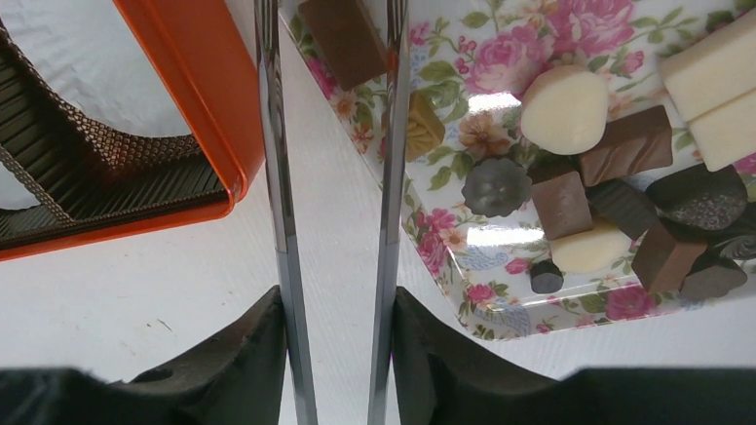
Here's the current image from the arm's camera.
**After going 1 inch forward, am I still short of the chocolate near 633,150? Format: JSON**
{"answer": true}

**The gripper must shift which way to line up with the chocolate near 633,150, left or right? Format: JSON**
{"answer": "right"}

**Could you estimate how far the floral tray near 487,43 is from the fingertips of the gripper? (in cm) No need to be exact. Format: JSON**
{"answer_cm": 11}

